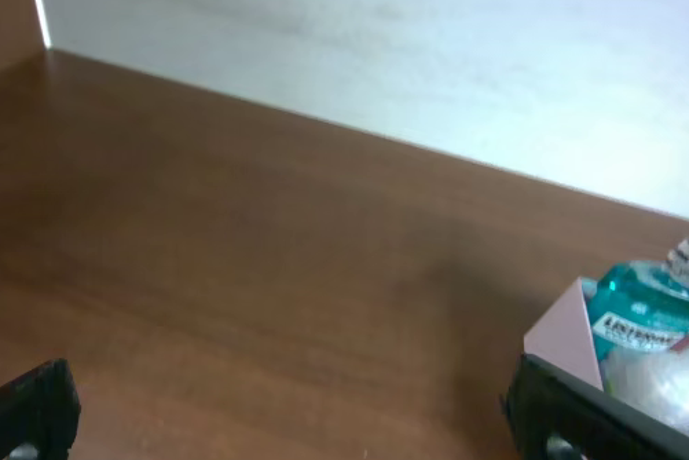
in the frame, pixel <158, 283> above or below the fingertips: above
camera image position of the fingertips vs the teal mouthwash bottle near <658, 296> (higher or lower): lower
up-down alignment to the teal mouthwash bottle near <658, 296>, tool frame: down: 4.5 in
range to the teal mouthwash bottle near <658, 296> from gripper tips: 13.3 in
